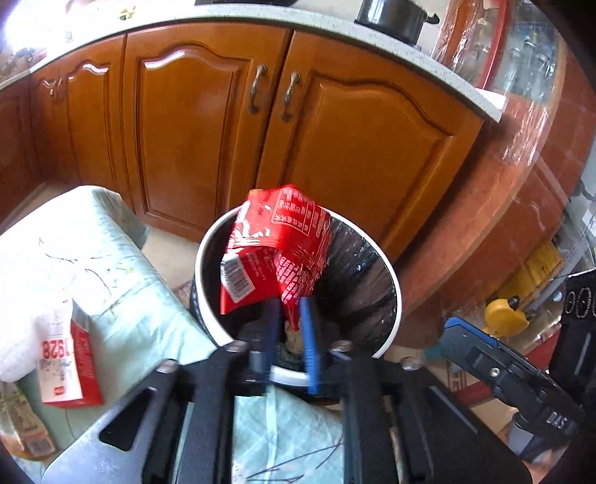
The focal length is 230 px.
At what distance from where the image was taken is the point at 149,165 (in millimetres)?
568

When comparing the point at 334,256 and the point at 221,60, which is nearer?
the point at 334,256

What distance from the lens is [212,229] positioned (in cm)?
20.5

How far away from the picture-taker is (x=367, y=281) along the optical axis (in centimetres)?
26.2

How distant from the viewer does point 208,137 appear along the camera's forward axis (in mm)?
484

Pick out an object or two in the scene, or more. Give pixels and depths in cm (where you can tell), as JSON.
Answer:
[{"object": "white-rimmed trash bin", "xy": [394, 282], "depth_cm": 22.1}, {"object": "speckled countertop", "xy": [335, 27]}, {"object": "pale green cloth", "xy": [111, 268], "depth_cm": 17.3}, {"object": "crumpled red snack wrapper", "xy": [282, 245]}, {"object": "black pot", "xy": [391, 14]}]

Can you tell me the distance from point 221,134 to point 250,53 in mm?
201

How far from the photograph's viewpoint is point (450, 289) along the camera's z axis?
0.431 m

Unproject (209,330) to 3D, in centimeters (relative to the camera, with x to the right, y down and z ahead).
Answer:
(-6.0, 6.7, 16.3)

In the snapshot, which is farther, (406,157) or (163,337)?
(406,157)

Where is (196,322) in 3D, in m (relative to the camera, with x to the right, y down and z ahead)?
(-0.074, 0.064, 0.170)

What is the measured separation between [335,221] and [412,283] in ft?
1.594

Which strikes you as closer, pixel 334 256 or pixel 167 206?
pixel 334 256

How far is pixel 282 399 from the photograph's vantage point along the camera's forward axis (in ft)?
0.474

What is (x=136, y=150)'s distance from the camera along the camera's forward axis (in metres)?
0.535

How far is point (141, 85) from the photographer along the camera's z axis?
0.396m

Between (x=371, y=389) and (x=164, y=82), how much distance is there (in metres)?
0.633

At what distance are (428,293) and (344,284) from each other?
0.380 metres
